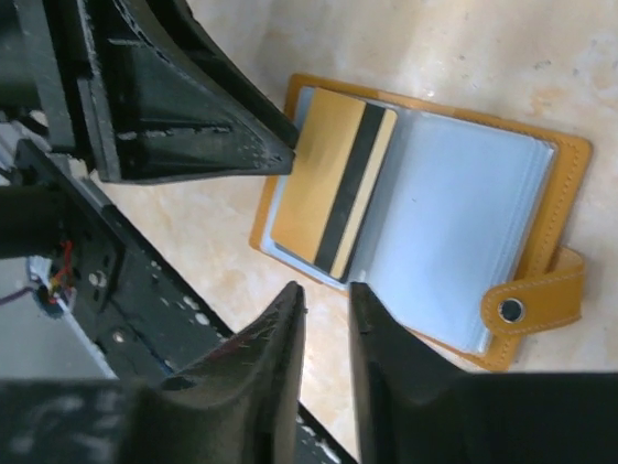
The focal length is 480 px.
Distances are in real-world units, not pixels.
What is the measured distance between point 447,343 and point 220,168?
0.133 m

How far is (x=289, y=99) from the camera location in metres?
0.268

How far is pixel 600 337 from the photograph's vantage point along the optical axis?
0.181m

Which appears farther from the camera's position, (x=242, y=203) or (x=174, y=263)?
(x=174, y=263)

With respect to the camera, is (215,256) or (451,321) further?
(215,256)

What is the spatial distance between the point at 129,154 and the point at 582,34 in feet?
0.646

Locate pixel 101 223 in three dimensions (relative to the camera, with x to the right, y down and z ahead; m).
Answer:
(-0.170, -0.007, 0.404)

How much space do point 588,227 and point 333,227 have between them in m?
0.115

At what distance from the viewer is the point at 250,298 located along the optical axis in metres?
0.307

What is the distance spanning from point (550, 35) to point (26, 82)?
216 mm

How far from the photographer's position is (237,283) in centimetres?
31.3

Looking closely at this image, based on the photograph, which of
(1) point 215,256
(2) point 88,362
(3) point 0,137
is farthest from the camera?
(3) point 0,137

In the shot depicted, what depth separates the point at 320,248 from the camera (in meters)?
0.245

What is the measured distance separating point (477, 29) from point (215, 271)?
21.8 centimetres

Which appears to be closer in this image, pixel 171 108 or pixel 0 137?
pixel 171 108

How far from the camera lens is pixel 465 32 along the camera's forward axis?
8.01 inches

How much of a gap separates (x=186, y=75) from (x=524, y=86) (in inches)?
5.50

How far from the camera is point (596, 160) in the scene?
0.578ft

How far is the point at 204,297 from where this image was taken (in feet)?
1.100

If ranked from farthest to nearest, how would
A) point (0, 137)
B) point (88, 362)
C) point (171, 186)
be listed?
point (0, 137) → point (88, 362) → point (171, 186)

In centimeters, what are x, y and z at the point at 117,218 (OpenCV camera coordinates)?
(-15.5, -1.1, 39.8)

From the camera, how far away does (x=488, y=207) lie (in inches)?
7.70

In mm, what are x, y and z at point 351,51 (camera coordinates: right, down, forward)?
(22, -93, 242)
